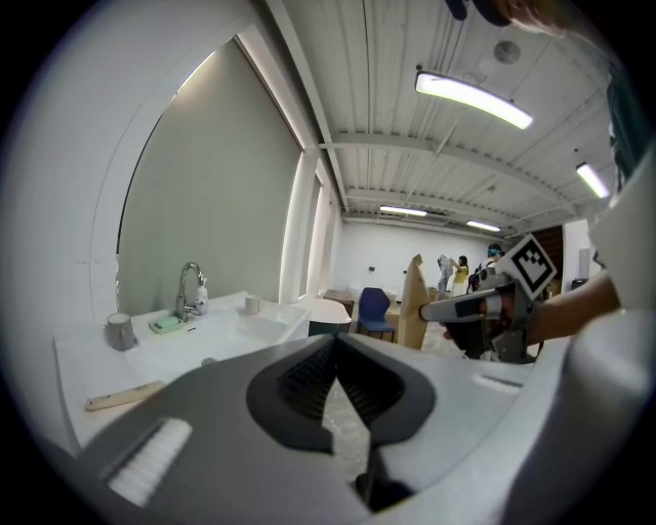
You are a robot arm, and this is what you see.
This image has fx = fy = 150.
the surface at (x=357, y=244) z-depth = 4.3 meters
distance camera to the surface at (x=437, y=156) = 1.6 meters
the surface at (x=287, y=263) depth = 1.8 meters
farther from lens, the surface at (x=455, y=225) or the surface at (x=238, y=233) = The surface at (x=455, y=225)
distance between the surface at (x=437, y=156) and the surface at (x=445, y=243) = 3.1 meters
